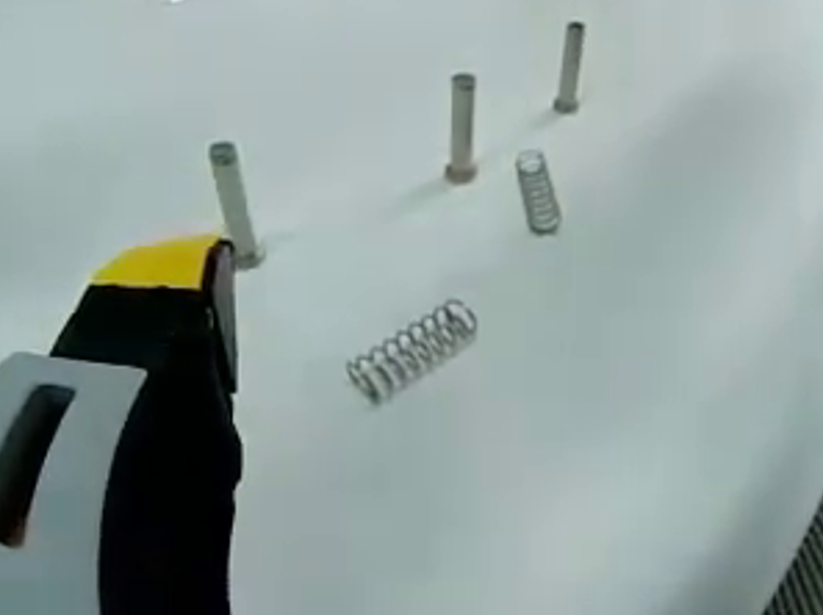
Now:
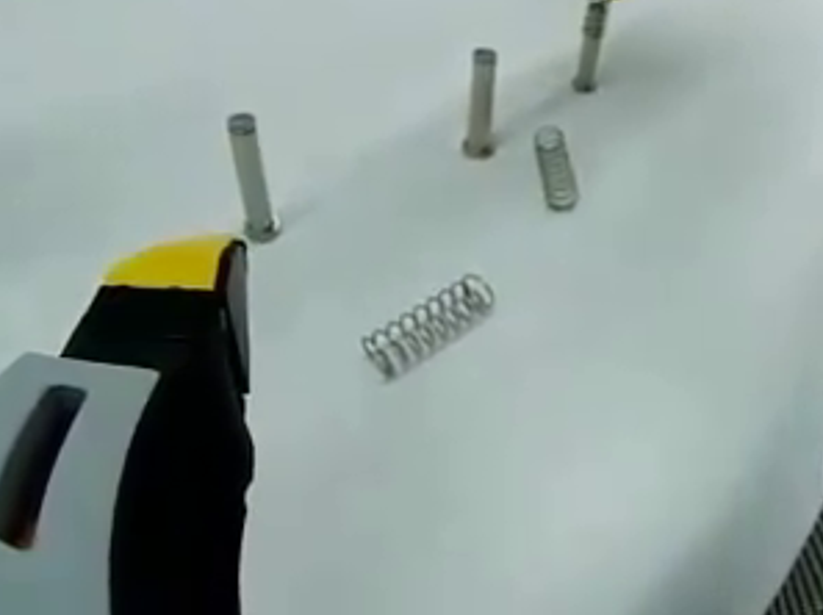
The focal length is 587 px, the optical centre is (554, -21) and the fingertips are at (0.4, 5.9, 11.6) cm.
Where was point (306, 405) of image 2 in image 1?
[292, 427]
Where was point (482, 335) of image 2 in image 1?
[466, 360]
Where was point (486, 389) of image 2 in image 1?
[471, 413]
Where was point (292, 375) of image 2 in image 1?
[278, 396]
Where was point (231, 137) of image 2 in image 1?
[213, 165]
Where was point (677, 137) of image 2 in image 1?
[661, 157]
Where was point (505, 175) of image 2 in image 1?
[488, 200]
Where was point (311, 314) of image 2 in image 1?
[295, 339]
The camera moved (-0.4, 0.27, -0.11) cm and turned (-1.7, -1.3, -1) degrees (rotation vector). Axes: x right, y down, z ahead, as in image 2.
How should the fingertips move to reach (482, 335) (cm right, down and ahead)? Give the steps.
Same point in image 1: (466, 360)
Lens distortion: too large to triangulate
Estimated depth ~ 18.7 cm
Right of the camera ~ -2.6 cm
Down from the camera ~ 13.1 cm
Offset = (right, down, depth) - fingertips = (-2.6, 13.1, 18.7) - (0.4, 5.9, 11.6) = (-3.0, 7.2, 7.1) cm
Would closing now pinch that exact spot? no
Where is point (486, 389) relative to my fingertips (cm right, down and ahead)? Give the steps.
Same point in image 1: (471, 413)
Lens distortion: too large to triangulate
Estimated depth ~ 16.4 cm
Right of the camera ~ -2.3 cm
Down from the camera ~ 14.0 cm
Offset = (right, down, depth) - fingertips = (-2.3, 14.0, 16.4) - (0.4, 5.9, 11.6) = (-2.7, 8.1, 4.8) cm
Would closing now pinch that exact spot? no
